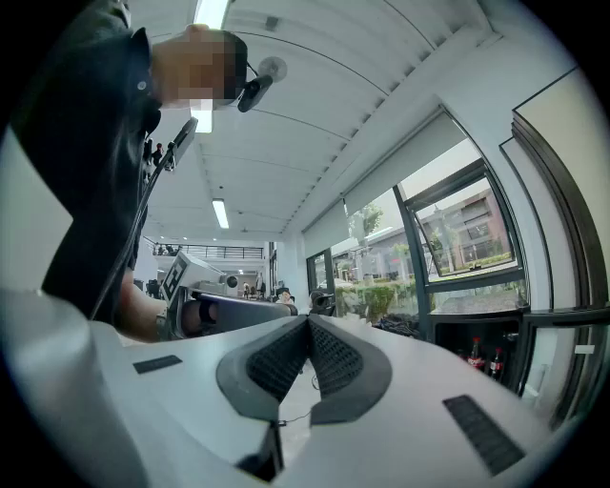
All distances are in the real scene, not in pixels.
Measure the point at column 413, row 180 to the point at column 310, row 264, straight line. Roughly is fine.
Answer: 2.6 m
I'd like to know how much farther the point at column 224, row 172 is than the point at column 413, row 180 from where the camera is. Roughly is fine.
Answer: 0.7 m
In terms of distance to the camera, which is greater: the point at column 341, row 202 or the point at column 310, row 264?
Answer: the point at column 310, row 264
Estimate depth: the point at column 314, row 242. Roughly is fine.
Answer: 3.1 m
Distance of the point at column 430, row 267 from the lens? Roughly is fine.
Answer: 1.1 m
how far away is the point at column 337, row 181 from the camera in this shot
Roughly is fine.
Answer: 1.9 m
Judging from the image, how far is the point at column 337, row 181 from the point at column 341, row 202? Roughly is fine.
Answer: 0.4 m
